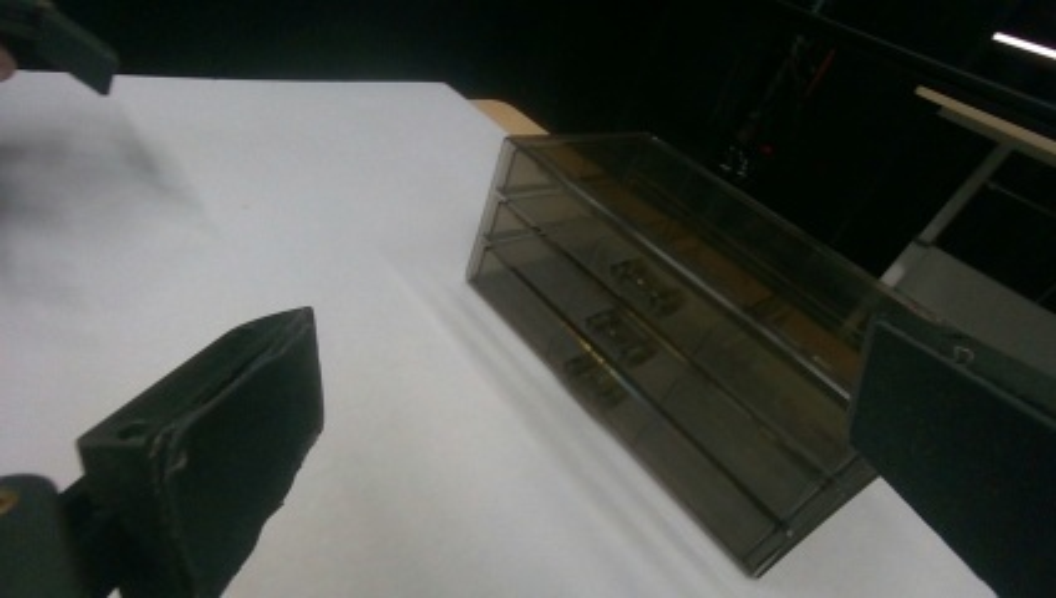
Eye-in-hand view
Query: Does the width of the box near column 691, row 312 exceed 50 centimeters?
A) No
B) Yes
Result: A) No
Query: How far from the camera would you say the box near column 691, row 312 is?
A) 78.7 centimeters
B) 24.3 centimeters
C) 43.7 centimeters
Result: B) 24.3 centimeters
